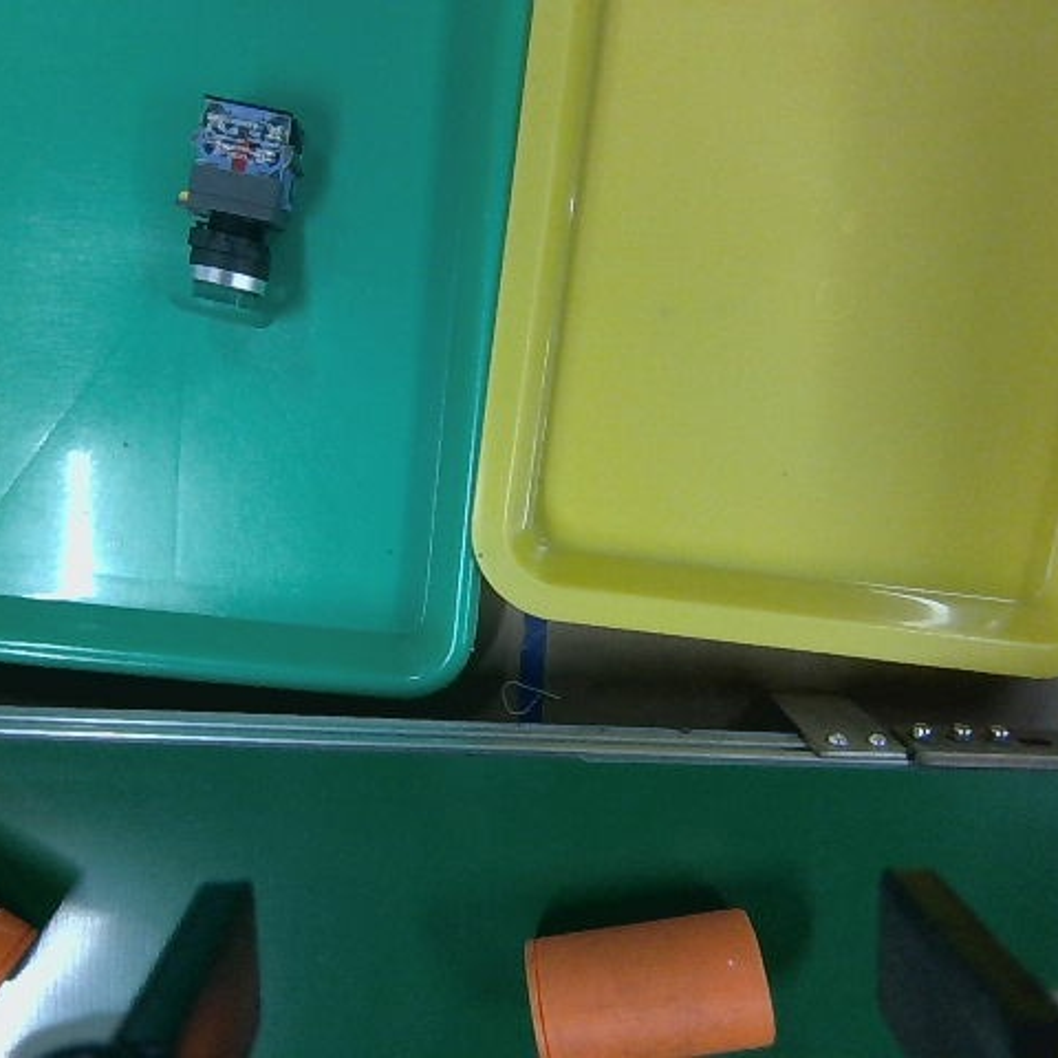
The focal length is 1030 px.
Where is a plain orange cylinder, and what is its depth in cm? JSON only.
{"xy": [673, 986], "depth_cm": 35.6}
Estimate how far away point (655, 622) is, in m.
0.40
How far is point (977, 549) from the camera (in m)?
0.42
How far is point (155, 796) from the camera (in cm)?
37.1
